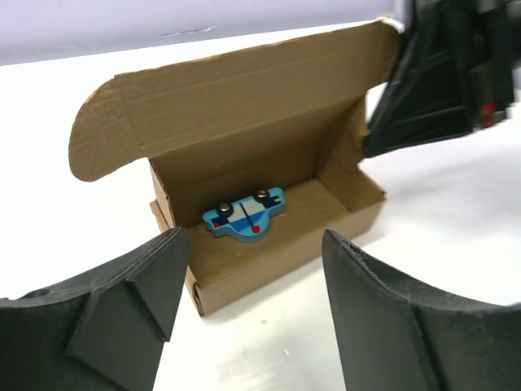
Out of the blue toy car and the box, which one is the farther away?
the blue toy car
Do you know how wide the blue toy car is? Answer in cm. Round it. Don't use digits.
four centimetres
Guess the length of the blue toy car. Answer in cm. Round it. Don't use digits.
eight centimetres
